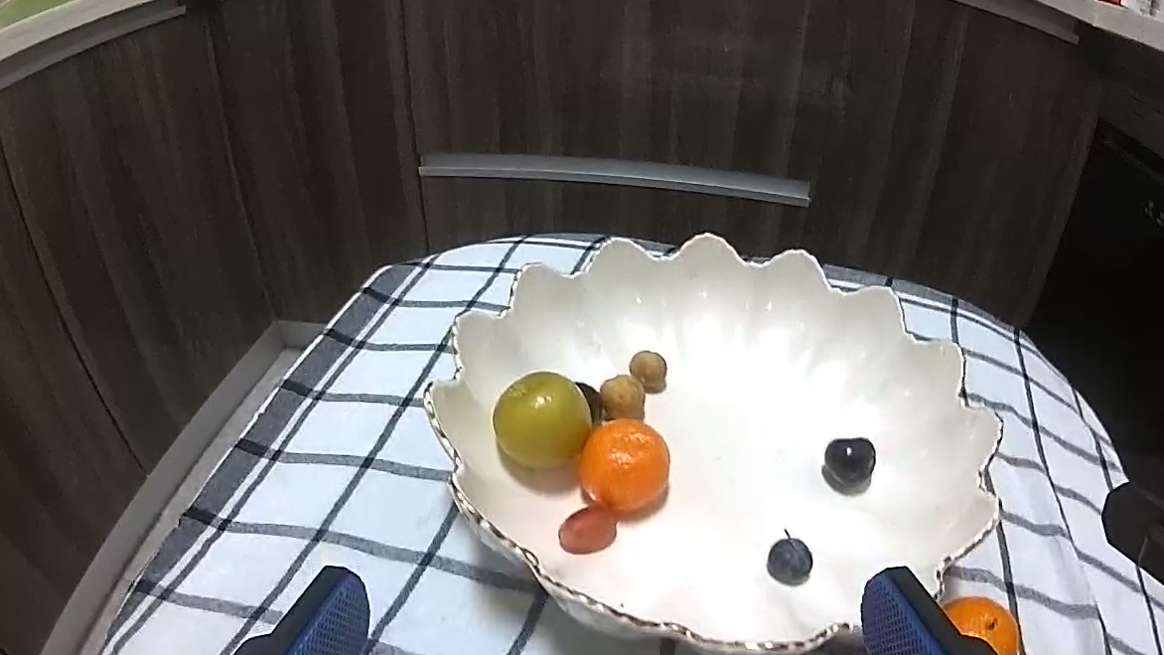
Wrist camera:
**Question:** Looking at a see-through print of this image from behind, is the green fruit at 540,419 to the right or left of the blueberry?
**Answer:** right

**Question:** One person says the tangerine at 625,464 is left of the dark cherry at 848,464 in the camera view; another says right. Which word did the correct person use: left or right?
**Answer:** left

**Question:** A curtain drawn across the picture starting from the right side would cover which first, the green fruit at 540,419 or the blueberry?
**Answer:** the blueberry

